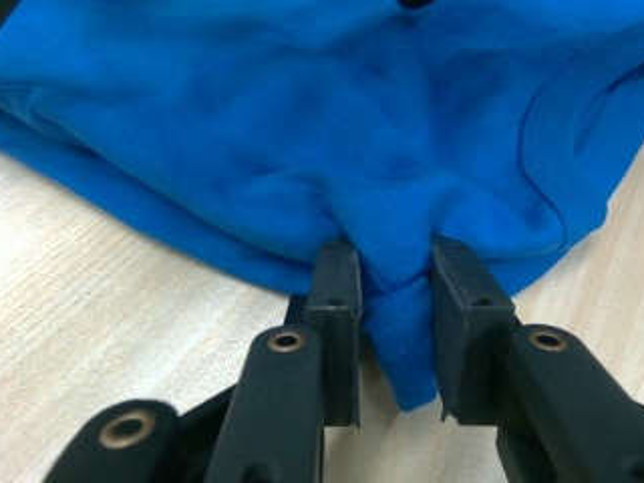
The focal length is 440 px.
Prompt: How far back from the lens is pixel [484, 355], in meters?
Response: 0.073 meters

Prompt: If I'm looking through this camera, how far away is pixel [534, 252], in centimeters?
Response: 10.2 centimeters

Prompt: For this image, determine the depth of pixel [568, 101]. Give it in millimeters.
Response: 144 millimeters

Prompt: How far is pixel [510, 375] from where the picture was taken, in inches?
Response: 2.6 inches

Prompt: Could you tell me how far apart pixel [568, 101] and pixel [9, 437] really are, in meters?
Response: 0.182 meters

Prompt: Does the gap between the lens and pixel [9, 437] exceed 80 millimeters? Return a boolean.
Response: True

